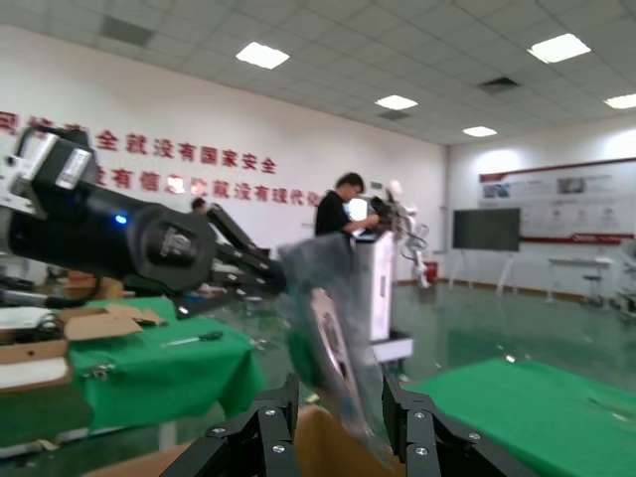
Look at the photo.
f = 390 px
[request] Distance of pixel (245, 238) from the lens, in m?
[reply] Around 0.377 meters.
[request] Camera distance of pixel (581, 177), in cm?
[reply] It's 650.8 centimeters away.
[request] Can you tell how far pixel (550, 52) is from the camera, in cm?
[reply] Its depth is about 494.9 centimeters.
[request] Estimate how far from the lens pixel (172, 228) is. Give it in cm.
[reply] Roughly 34.0 centimeters from the viewpoint.
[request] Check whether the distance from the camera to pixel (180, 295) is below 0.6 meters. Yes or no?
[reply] Yes.
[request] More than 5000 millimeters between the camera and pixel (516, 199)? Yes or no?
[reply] Yes.
